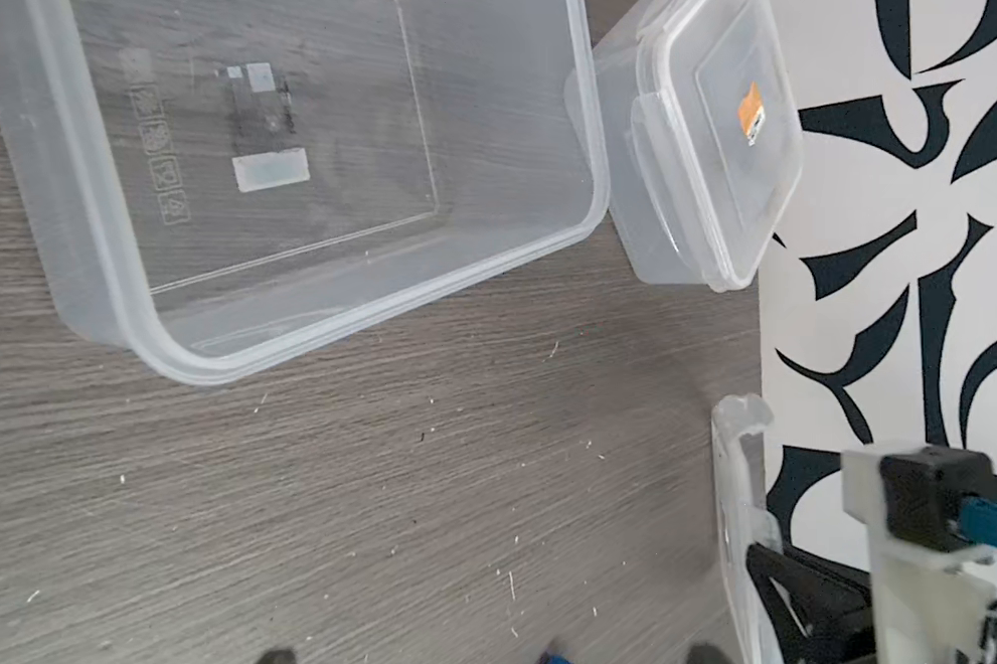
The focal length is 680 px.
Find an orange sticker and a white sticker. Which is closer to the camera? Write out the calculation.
Orange sticker: at (754, 99), depth ~ 46.3 cm
White sticker: at (264, 170), depth ~ 29.5 cm
Compare the depths: 29.5 < 46.3
Closer: white sticker
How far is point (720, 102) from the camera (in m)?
0.432
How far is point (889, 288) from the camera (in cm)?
64.3
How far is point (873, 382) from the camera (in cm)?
65.6
